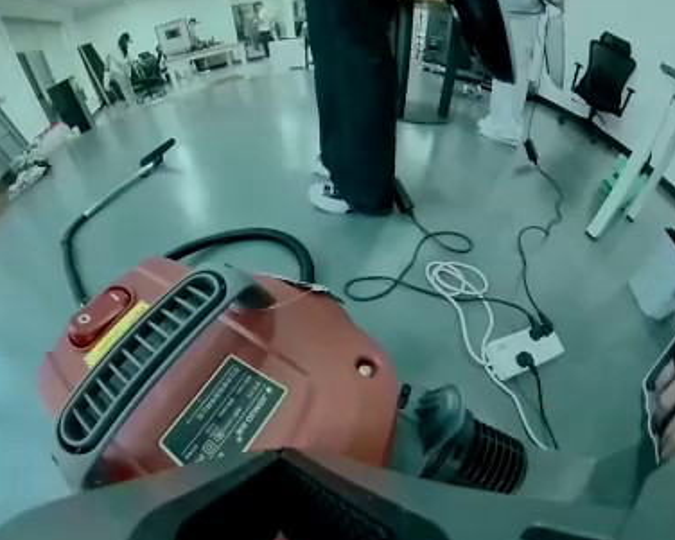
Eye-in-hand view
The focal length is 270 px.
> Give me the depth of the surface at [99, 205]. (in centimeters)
105.4 cm
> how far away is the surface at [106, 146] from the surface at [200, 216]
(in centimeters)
184.3 cm
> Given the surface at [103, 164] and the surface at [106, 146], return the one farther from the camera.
the surface at [106, 146]
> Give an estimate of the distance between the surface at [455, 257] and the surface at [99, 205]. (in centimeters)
157.2 cm
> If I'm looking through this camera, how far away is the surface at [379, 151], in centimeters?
88.2 cm
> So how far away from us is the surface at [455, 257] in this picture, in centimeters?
86.2 cm
